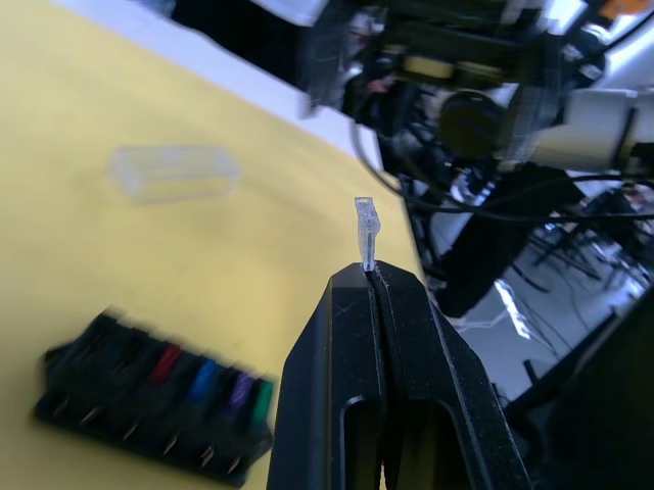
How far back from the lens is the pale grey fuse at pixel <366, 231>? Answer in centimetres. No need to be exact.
10 centimetres
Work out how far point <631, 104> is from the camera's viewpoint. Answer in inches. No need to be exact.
12 inches
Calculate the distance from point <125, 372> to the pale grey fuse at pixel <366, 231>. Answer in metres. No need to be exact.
0.11 metres
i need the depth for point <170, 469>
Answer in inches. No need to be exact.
6 inches
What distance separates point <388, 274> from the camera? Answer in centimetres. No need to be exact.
8 centimetres
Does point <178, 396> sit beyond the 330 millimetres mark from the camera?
no
